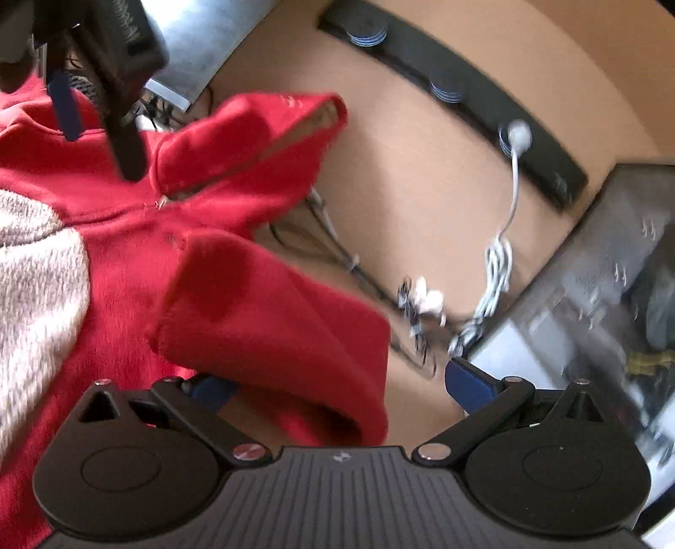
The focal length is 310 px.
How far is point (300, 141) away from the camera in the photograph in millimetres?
355

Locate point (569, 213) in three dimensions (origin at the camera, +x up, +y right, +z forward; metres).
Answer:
(0.115, 0.345, 0.376)

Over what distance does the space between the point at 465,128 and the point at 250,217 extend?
318 mm

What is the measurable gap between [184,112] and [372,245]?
0.332 meters

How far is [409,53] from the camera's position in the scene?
0.346 m

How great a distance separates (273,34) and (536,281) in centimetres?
54.3

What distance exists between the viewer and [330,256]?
1.495 feet

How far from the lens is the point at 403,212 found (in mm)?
437

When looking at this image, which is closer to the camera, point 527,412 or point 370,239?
point 527,412

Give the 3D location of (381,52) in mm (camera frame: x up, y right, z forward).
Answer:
(340, 56, 356)

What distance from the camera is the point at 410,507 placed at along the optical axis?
0.042 metres

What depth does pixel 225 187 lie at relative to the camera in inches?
12.58

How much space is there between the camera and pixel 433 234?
437 mm

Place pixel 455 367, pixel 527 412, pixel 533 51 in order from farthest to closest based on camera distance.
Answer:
pixel 533 51 > pixel 455 367 > pixel 527 412

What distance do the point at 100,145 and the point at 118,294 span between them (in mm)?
201

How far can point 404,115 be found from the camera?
1.297 feet

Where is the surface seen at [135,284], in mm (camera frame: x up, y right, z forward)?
(4, -149, 192)

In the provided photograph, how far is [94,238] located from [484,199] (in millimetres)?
464

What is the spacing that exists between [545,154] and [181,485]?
49.4cm

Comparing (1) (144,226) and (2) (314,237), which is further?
(2) (314,237)

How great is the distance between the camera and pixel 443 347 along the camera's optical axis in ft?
1.476

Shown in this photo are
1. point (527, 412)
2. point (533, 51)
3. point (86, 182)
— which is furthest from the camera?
point (533, 51)

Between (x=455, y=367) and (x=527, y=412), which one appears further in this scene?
(x=455, y=367)
